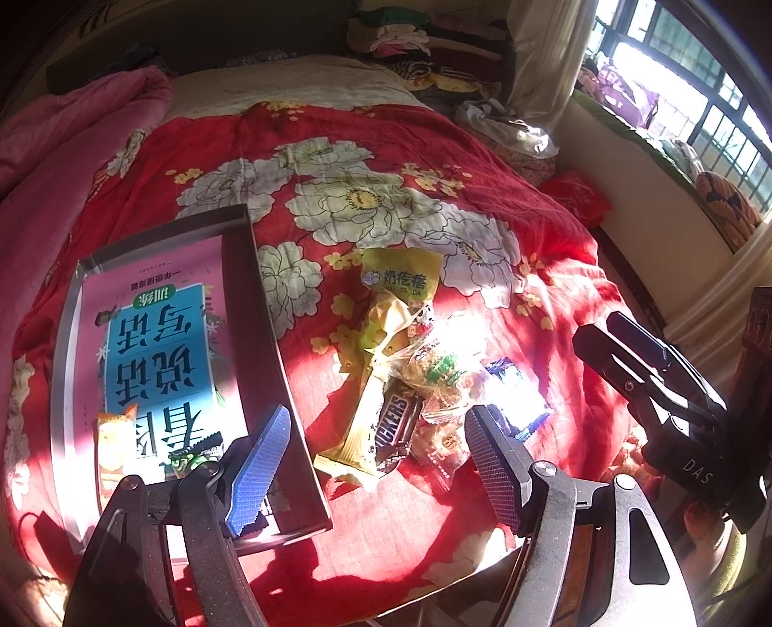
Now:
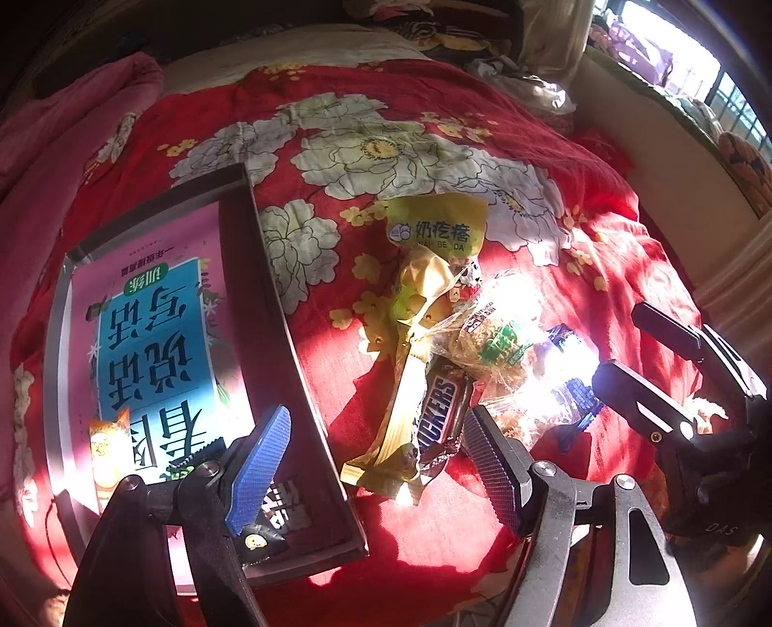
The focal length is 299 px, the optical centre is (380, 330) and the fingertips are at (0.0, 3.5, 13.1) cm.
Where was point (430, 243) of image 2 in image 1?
[394, 288]
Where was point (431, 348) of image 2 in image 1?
[389, 371]
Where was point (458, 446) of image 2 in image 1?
[408, 450]
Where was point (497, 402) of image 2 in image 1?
[438, 414]
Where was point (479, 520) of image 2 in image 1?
[427, 514]
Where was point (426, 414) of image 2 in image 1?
[382, 423]
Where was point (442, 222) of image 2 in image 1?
[404, 272]
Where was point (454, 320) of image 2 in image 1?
[409, 350]
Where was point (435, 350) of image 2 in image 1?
[392, 373]
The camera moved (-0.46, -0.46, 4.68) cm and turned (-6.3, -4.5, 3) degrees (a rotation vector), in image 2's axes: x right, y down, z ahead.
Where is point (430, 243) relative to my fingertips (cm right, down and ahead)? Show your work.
Same point in image 1: (394, 288)
Lens distortion: too large to triangulate
Depth by eye ≈ 18.2 cm
Right of the camera ≈ 3.2 cm
Down from the camera ≈ -5.5 cm
From the fingertips = (right, down, depth) - fingertips = (3.2, -5.5, 18.2) - (0.0, 3.5, 13.1) = (3.2, -9.0, 5.1) cm
Between the fingers? no
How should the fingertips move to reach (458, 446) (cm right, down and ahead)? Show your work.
Same point in image 1: (408, 450)
Lens distortion: small
With the camera's turn undone = (408, 450) rotated by (6.3, 4.5, -3) degrees = (436, 412)
Parallax in y = 412 - 446 = -34 px
Pixels from centre = 412 - 330 = 82 px
Depth = (focal length * move down - pixels from centre * move ahead) / parallax = (299 * (-0.46) - 82 * 4.68) / (-34) = (-137.54 - 383.76) / (-34) = -521.3 / (-34) = 15.3 cm
Right of the camera ≈ 4.4 cm
Down from the camera ≈ 6.5 cm
From the fingertips = (right, down, depth) - fingertips = (4.4, 6.5, 15.3) - (0.0, 3.5, 13.1) = (4.4, 3.0, 2.2) cm
Between the fingers? no
